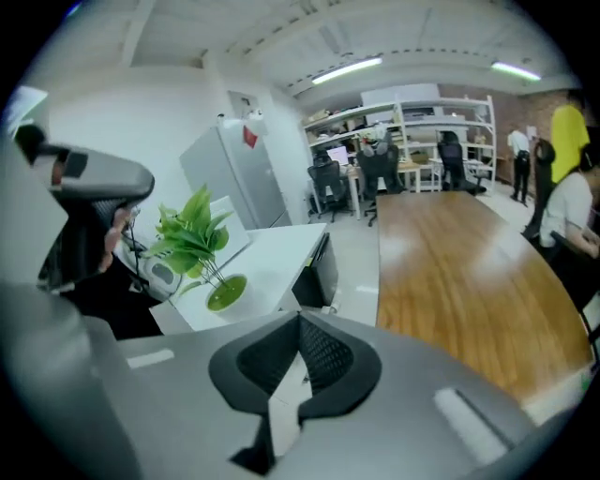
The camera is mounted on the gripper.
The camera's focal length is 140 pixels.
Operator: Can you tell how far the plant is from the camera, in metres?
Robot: 0.226
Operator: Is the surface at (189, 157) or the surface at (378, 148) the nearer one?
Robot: surface at (189, 157)
